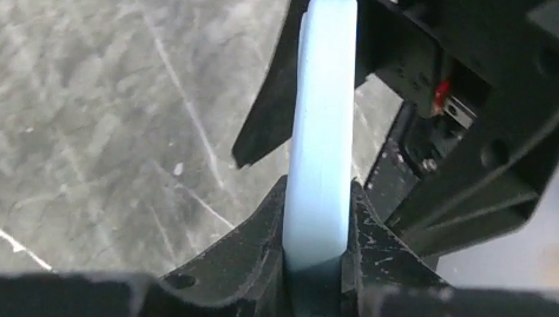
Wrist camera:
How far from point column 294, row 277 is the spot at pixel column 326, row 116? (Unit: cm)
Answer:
3.3 centimetres
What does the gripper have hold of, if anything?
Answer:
It is holding a long, smooth, pale blue object with rounded edges.
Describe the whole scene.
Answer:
Black gripper parts reach in from the bottom and right, with a long pale blue object held upright between the jaws. Behind them is a grey, mottled surface marked with pale scratches and specks. The picture is somewhat blurry.
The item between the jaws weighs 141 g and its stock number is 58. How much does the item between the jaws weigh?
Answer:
141 g
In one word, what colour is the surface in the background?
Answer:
Grey
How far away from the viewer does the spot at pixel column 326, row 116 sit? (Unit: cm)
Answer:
10.5 centimetres
